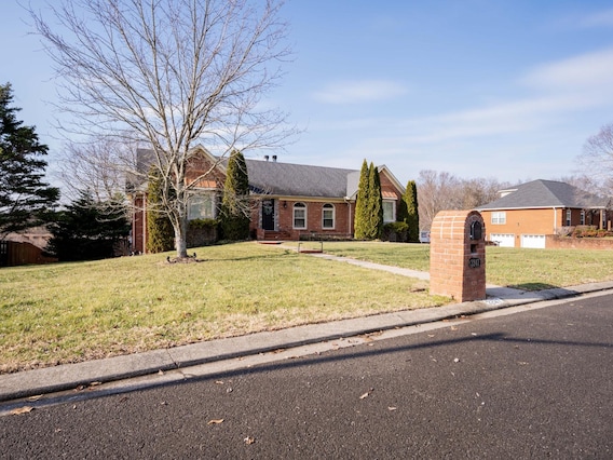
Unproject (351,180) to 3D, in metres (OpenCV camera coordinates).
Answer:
(3.28, -3.59, 27.32)

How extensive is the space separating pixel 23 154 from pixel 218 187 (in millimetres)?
9355

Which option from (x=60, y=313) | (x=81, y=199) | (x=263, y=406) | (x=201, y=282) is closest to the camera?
(x=263, y=406)

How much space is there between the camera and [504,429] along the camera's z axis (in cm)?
258

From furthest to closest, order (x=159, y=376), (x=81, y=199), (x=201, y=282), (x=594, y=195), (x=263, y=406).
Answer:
(x=594, y=195) → (x=81, y=199) → (x=201, y=282) → (x=159, y=376) → (x=263, y=406)

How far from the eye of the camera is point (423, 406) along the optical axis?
2.89 metres

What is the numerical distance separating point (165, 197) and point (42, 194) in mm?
11438

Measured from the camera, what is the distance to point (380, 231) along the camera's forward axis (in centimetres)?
2403

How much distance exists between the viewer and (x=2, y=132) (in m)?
18.3

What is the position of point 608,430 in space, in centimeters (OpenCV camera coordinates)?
(206, 137, 254)

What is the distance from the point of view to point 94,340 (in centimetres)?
419

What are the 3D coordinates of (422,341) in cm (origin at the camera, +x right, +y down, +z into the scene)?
(138, 133, 444)

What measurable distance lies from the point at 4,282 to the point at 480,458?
34.2 feet

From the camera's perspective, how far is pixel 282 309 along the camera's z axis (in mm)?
5577

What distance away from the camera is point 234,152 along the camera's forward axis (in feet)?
40.6

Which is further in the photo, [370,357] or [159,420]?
[370,357]

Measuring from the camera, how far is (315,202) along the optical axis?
968 inches

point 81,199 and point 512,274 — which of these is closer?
point 512,274

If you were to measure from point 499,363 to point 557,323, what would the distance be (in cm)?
212

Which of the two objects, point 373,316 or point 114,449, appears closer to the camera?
point 114,449

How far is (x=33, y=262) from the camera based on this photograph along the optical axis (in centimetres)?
1791

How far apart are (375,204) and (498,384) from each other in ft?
69.0

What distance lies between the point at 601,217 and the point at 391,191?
78.4ft
